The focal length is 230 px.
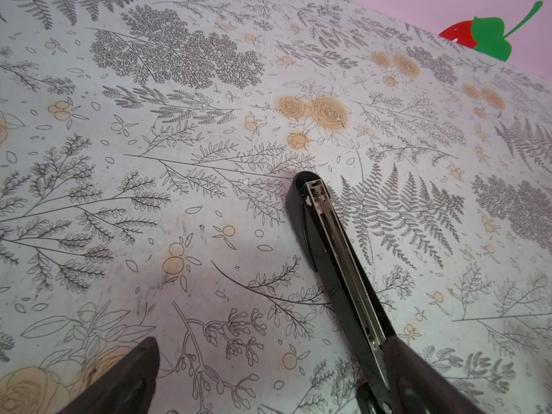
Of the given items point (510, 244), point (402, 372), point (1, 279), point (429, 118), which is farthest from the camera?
point (429, 118)

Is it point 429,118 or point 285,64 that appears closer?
point 285,64

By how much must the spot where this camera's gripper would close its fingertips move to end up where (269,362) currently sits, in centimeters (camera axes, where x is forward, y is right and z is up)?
(4.9, -0.2, -3.6)

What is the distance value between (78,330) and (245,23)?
0.314 meters

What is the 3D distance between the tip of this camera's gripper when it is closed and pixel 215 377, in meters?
0.064

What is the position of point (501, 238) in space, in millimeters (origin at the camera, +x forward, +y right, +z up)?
(236, 229, -31)

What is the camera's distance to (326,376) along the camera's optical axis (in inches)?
5.71

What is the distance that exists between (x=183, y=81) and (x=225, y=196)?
0.385 ft

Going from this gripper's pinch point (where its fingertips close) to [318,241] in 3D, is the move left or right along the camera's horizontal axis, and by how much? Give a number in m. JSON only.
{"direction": "right", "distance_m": 0.031}

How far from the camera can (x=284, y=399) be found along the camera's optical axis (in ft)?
0.441

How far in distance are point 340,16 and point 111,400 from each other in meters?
0.434

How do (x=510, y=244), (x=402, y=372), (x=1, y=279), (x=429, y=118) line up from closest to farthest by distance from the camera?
(x=402, y=372)
(x=1, y=279)
(x=510, y=244)
(x=429, y=118)

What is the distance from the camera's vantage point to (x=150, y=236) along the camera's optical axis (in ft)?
0.507

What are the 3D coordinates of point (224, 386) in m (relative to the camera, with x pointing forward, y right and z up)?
(0.130, -0.030, -0.097)

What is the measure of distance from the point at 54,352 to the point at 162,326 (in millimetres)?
53

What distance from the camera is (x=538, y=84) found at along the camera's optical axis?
41.5 cm

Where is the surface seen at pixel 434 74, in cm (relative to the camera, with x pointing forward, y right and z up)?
(33.9, 22.5, 17.6)

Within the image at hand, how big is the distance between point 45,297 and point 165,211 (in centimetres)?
7.7

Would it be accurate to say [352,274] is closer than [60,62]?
Yes

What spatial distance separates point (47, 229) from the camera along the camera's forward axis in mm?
141

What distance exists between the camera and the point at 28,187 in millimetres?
149

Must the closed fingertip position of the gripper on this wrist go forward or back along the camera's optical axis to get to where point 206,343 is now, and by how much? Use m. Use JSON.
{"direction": "forward", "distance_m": 0.045}

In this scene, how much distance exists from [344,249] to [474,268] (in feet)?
0.489

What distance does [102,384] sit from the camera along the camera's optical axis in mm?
66

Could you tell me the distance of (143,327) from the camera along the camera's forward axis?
0.133 m

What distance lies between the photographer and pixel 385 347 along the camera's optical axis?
3.56 inches

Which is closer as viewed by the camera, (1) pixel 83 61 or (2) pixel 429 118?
(1) pixel 83 61
